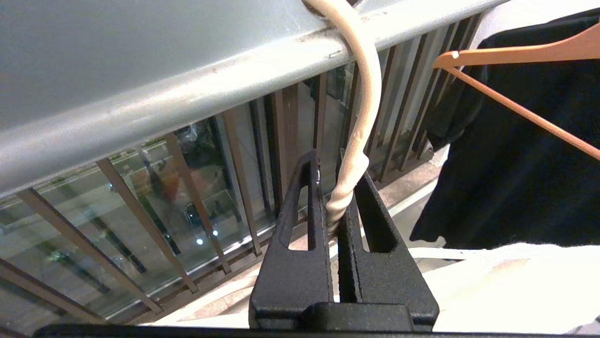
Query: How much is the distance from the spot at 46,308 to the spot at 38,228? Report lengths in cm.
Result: 27.7 centimeters
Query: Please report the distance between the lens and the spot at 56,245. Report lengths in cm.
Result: 64.9 centimeters
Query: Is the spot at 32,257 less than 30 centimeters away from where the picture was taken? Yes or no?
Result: no
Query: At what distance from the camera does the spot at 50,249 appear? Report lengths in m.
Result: 0.646 meters
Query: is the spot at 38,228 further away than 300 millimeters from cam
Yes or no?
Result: yes
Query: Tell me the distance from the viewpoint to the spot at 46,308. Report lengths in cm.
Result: 73.8 centimeters
